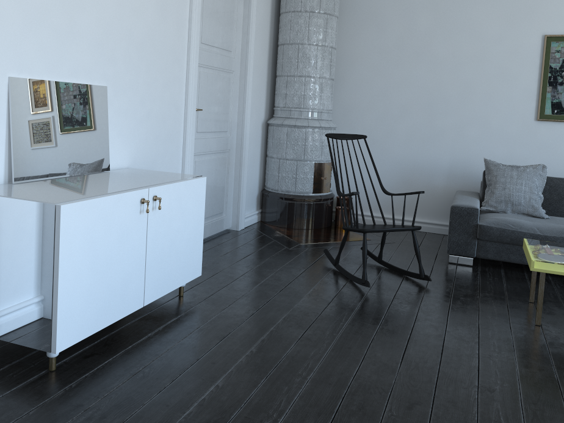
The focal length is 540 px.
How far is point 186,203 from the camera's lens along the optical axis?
3.09 m

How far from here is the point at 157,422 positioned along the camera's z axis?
6.81ft

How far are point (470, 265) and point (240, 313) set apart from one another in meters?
2.17

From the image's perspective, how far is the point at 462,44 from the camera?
5175 millimetres

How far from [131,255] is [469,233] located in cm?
279

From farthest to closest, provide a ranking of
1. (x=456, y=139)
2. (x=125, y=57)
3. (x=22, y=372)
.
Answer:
(x=456, y=139)
(x=125, y=57)
(x=22, y=372)

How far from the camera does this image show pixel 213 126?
456cm

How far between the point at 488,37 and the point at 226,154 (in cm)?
281

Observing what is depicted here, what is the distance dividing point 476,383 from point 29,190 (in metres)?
6.32

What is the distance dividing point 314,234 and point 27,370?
10.4 ft

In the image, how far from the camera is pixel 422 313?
10.8 feet

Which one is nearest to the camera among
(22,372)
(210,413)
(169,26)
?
(210,413)

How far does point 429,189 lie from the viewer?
5.52 m

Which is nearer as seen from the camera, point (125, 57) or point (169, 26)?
point (125, 57)

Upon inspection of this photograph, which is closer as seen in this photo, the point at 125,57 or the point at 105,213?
the point at 105,213

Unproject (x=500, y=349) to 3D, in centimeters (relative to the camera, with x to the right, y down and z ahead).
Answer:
(113, 71, 286)

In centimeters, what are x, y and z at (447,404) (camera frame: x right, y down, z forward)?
(68, 79, 230)

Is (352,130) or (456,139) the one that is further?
(352,130)

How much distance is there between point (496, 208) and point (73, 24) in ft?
11.9

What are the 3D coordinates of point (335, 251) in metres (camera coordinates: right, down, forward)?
(0.45, 0.33, 4.62)

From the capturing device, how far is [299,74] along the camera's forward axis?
5.17m

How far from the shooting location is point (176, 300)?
3290mm

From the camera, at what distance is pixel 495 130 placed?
5201 millimetres
